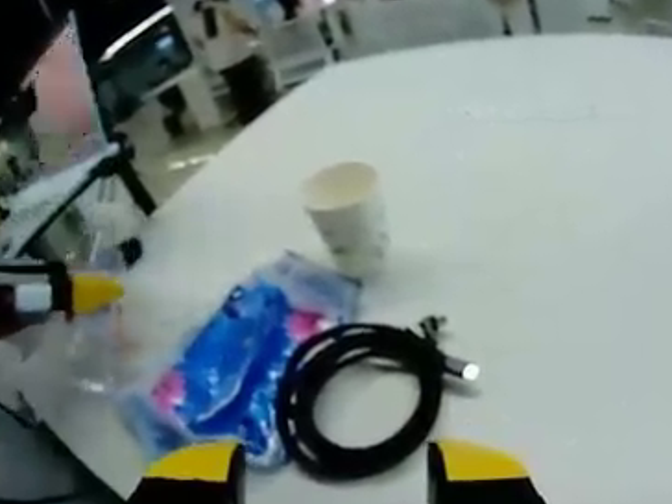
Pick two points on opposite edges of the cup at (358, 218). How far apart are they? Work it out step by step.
Physical size ≈ 5.3 cm
Opposite edges: (317, 227), (385, 213)
Size in the image = sqrt((385 - 317)^2 + (227 - 213)^2) = 69 px
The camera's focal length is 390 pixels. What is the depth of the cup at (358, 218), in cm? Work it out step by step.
Distance = focal length * physical size / size in the image = 390 * 5.3 / 69 = 30.0 cm
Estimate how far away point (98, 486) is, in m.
0.253
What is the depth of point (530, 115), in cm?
45.4
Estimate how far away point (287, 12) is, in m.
2.859
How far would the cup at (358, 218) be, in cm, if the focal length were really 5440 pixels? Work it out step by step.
Distance = focal length * physical size / size in the image = 5440 * 5.3 / 69 = 417.9 cm
